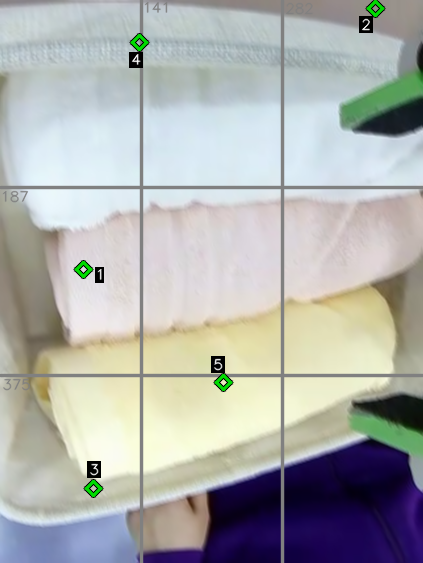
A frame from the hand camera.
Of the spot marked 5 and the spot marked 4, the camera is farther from the spot marked 5.
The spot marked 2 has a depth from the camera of 25 cm.
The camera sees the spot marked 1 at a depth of 21 cm.
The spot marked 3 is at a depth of 23 cm.
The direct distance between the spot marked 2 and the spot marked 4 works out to 21 cm.
